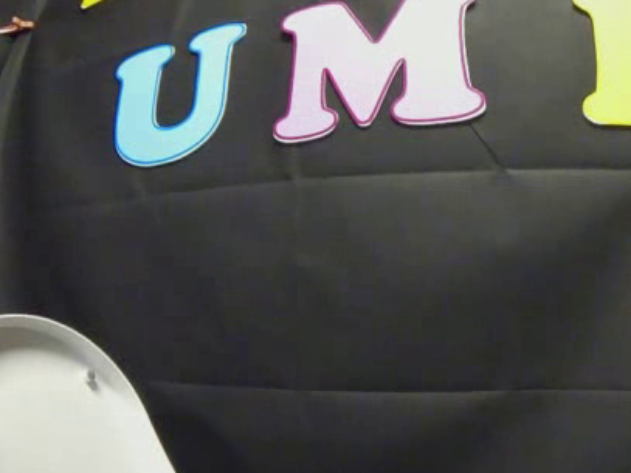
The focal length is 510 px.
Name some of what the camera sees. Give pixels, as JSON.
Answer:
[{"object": "white toilet lid", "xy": [47, 466]}]

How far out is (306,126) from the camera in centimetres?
85.1

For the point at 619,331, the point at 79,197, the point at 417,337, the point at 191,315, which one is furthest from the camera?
the point at 79,197

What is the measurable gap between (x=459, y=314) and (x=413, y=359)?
10.6cm

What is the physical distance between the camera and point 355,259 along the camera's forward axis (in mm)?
779

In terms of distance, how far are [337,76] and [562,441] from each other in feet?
2.50

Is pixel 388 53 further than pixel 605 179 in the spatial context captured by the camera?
Yes

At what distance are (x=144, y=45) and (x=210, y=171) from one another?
47.2 cm

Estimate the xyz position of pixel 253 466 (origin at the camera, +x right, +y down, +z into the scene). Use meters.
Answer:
(-0.142, 0.455, 0.834)

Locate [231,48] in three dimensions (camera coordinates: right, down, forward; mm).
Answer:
(-196, -421, 953)

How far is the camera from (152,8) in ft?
3.63

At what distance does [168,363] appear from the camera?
36.69 inches

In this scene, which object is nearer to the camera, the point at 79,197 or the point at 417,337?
the point at 417,337

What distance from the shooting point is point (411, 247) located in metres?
0.74

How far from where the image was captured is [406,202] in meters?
0.75

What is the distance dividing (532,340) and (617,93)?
1.469ft

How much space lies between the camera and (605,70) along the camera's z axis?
646mm

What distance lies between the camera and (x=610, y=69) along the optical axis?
0.64 meters
